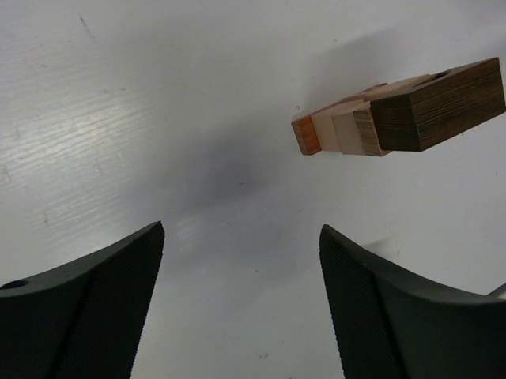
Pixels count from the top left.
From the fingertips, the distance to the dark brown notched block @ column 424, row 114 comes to 4.1 in.
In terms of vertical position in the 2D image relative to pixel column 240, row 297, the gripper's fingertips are further up.
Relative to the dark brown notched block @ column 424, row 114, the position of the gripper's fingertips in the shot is lower.
